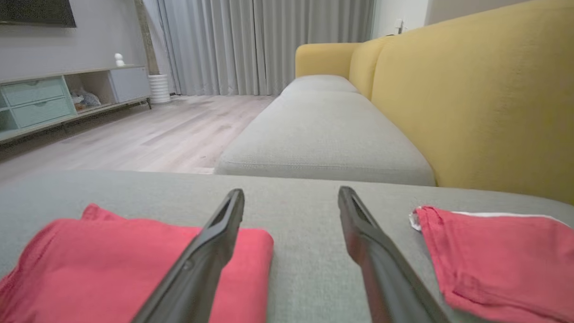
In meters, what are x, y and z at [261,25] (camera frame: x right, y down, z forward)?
(-0.361, -1.884, 3.341)

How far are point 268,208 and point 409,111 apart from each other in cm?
70.2

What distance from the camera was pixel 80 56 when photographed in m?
2.282

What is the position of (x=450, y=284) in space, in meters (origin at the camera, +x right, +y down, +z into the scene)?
(0.137, 0.103, 0.183)

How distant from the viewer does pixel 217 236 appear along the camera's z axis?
7.8 centimetres

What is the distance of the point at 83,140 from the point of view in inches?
71.48

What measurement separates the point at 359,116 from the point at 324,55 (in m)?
2.012

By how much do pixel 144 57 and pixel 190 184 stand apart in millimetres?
3527

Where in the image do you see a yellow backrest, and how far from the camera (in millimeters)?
(495, 92), 426 millimeters

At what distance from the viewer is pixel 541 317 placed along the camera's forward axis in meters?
0.139

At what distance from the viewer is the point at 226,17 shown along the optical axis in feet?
10.980

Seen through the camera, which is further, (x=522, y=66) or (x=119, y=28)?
(x=119, y=28)

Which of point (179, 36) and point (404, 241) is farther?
point (179, 36)

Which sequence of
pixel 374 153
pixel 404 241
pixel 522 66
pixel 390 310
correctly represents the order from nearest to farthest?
pixel 390 310, pixel 404 241, pixel 522 66, pixel 374 153

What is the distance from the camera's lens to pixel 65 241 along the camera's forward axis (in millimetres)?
189

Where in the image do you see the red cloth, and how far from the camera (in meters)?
[510,262], 0.175 meters

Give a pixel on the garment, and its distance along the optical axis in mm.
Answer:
(117, 271), 174 mm

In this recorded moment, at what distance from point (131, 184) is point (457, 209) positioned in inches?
20.12

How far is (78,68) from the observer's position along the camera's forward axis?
7.418ft

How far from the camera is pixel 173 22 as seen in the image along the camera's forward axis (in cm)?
344.8
